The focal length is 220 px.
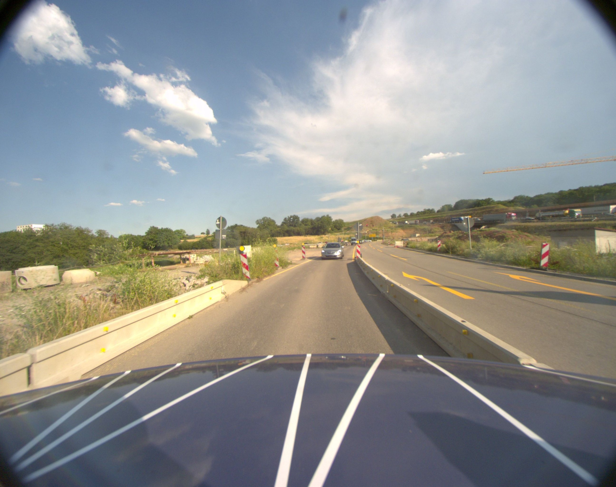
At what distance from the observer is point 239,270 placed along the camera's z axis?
8.26 m

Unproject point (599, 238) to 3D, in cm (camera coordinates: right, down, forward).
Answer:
(4137, -105, 3078)

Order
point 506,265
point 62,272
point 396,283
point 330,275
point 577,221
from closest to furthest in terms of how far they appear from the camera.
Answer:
point 396,283
point 330,275
point 506,265
point 62,272
point 577,221

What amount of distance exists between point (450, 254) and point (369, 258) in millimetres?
6970

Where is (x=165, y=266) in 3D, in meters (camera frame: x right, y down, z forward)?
(-12.14, 1.76, 18.31)

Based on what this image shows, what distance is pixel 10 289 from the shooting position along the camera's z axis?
9.47 m

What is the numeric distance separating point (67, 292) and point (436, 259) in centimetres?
2201

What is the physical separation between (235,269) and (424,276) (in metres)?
8.48

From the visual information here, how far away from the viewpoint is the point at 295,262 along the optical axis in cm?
1844

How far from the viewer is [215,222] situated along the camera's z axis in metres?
10.4

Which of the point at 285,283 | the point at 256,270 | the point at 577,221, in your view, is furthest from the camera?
the point at 577,221

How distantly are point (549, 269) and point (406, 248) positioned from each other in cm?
2239

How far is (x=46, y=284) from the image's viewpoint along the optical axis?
10.4m

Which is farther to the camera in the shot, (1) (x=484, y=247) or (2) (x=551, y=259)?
(1) (x=484, y=247)

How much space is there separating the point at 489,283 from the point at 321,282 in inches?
245

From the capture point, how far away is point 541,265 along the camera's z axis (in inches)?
369

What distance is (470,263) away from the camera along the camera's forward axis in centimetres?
1387

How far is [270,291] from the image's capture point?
752cm

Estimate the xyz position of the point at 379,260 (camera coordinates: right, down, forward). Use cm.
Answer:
(569, 115, 1750)

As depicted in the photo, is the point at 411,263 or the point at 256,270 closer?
the point at 256,270

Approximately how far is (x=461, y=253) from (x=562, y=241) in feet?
107

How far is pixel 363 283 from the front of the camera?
28.0ft

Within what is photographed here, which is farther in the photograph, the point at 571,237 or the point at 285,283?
the point at 571,237
